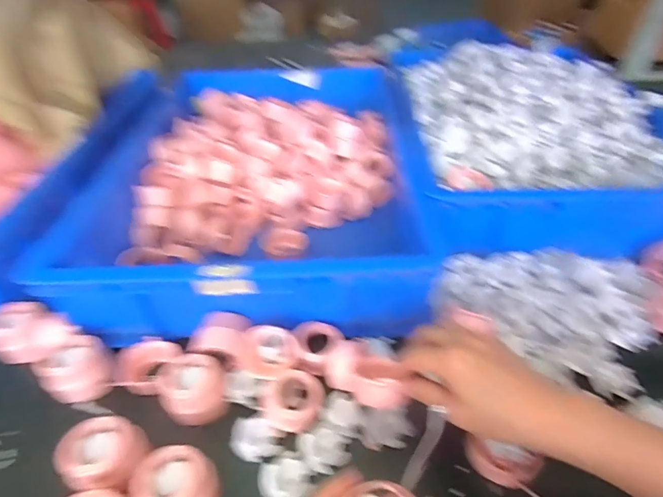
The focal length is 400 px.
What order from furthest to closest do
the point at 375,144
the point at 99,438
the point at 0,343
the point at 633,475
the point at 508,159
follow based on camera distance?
1. the point at 375,144
2. the point at 508,159
3. the point at 0,343
4. the point at 99,438
5. the point at 633,475

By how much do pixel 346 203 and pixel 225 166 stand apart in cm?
19.0

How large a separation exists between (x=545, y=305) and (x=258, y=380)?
1.091 feet

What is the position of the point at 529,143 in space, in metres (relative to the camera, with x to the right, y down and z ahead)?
(0.273, -0.145, 0.548)

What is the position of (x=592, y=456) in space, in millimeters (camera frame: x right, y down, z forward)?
(170, 135, 258)

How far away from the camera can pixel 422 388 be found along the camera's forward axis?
0.322m

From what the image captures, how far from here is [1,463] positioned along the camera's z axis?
1.259ft

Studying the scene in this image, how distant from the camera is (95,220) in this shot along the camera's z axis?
533 mm

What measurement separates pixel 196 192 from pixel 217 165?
0.052 meters

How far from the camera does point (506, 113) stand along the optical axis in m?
0.557

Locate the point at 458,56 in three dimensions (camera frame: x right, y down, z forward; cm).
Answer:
(22.9, -34.6, 72.0)

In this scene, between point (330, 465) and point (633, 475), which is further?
point (330, 465)

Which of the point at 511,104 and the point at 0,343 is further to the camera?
the point at 511,104

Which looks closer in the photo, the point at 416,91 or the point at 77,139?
the point at 77,139

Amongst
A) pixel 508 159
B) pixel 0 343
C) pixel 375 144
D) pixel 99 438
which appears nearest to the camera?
pixel 99 438

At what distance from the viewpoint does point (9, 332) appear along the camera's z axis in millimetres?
439

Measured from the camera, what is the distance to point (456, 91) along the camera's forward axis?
638mm

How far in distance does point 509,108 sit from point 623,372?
0.361 metres

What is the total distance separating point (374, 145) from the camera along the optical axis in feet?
2.183

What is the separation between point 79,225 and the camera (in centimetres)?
51.9

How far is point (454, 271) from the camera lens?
49.9cm

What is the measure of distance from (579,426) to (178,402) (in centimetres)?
33.2

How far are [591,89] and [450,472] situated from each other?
0.597 metres
